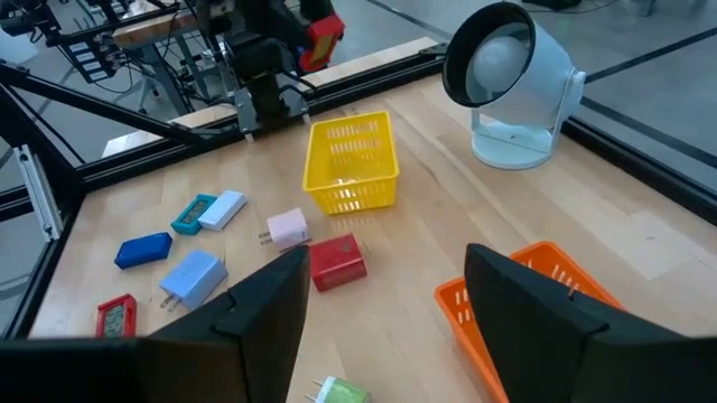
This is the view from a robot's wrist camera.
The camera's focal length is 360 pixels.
- With the gripper camera fixed, should the orange slotted plastic tray @ <541, 256> be shifted right or left to centre it horizontally?
- Left
- In image terms, is the needed movement of the light blue block @ <197, 274> to the left or to the right to align it with the gripper?
- Right
